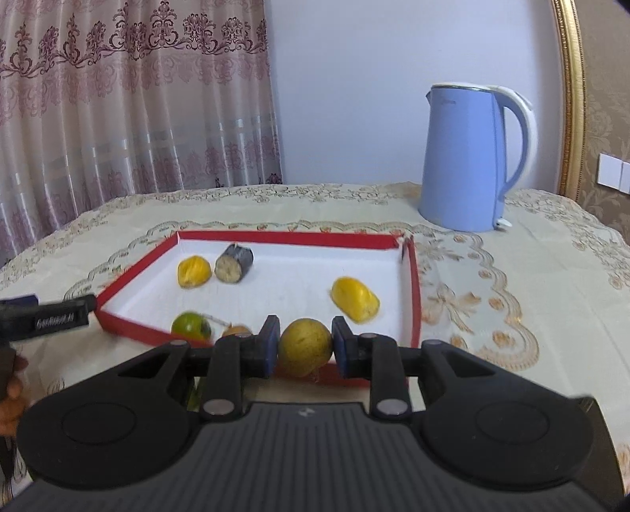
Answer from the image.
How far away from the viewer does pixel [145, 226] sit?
It's 53.3 centimetres away.
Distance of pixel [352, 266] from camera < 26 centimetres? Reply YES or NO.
NO
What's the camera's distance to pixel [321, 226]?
Around 46.2 centimetres.
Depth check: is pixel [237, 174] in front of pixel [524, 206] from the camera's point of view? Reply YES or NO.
NO
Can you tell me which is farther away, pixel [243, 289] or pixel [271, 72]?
Pixel [271, 72] is deeper.
